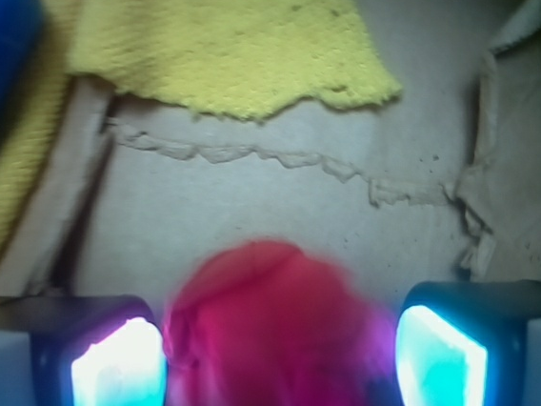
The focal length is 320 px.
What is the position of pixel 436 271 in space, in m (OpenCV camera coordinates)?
(0.044, 0.018, 0.083)

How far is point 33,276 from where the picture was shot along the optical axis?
2.87 inches

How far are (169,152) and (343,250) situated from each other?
0.057m

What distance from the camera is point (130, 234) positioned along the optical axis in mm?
88

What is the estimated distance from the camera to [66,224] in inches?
3.14

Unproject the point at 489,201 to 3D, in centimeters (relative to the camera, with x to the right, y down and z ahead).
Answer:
(5.8, 0.0, 8.1)

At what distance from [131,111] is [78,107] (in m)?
0.016

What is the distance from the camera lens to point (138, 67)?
3.29 inches

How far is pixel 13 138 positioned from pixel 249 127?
67 mm

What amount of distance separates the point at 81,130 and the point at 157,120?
0.074 feet

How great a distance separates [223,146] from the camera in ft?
0.297

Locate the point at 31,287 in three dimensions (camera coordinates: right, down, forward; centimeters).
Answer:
(-5.8, 2.1, 7.2)

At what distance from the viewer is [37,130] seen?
8.5 cm

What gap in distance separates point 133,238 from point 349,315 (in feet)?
0.204

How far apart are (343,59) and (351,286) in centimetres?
6.3

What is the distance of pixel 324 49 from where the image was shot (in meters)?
0.090

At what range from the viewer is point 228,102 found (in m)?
0.091

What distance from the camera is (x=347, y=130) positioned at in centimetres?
9.0
